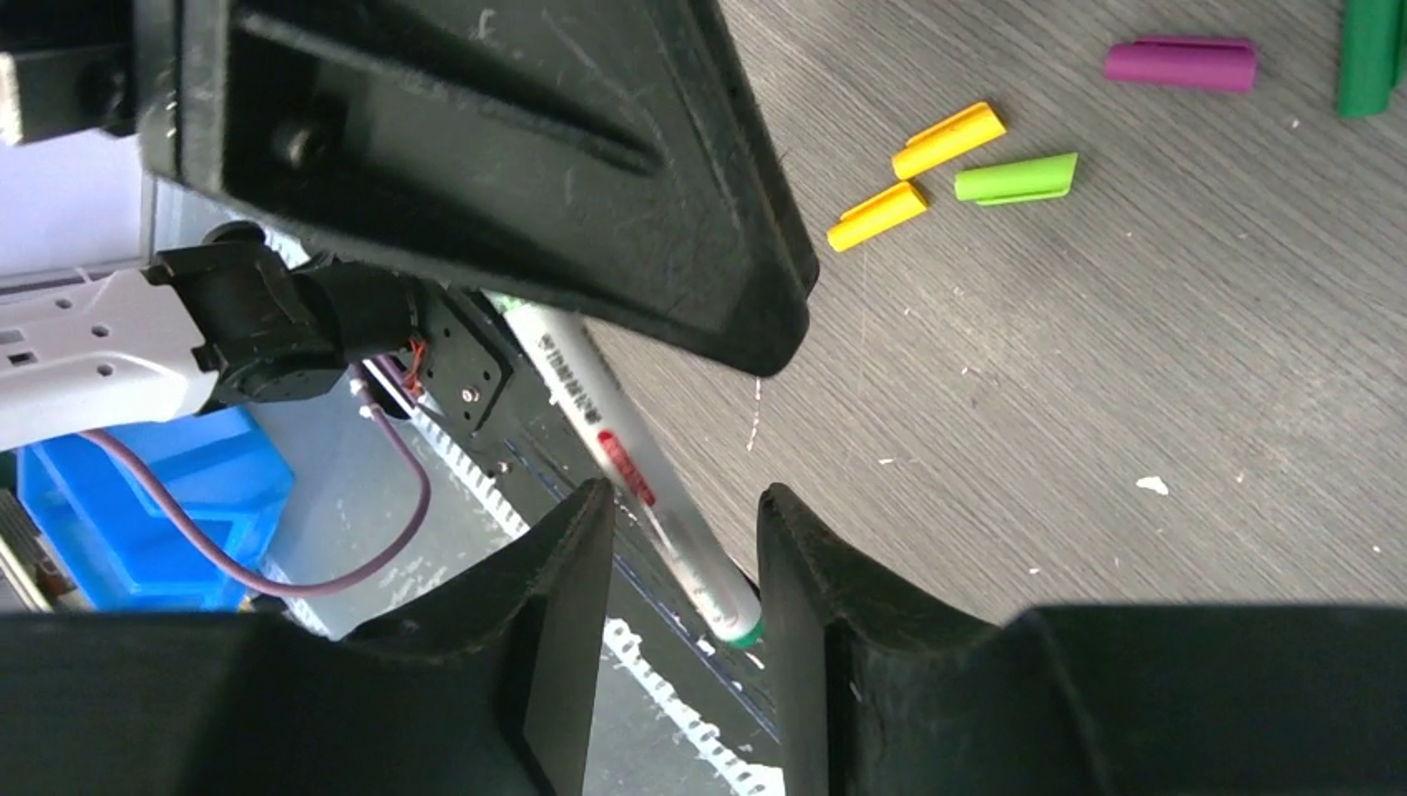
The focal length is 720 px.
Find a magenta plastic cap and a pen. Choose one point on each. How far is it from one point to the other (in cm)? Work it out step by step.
Magenta plastic cap: at (1185, 62), depth ~ 22.4 cm
Pen: at (550, 330), depth ~ 12.0 cm
Difference in the image plane ~ 20.3 cm
Depth difference = 22.4 - 12.0 = 10.4 cm
Distance = sqrt(difference in the image plane**2 + depth difference**2) = sqrt(20.3**2 + 10.4**2) = 22.8 cm
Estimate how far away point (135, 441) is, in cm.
57.6
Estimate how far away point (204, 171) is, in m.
0.083
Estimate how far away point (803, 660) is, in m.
0.079
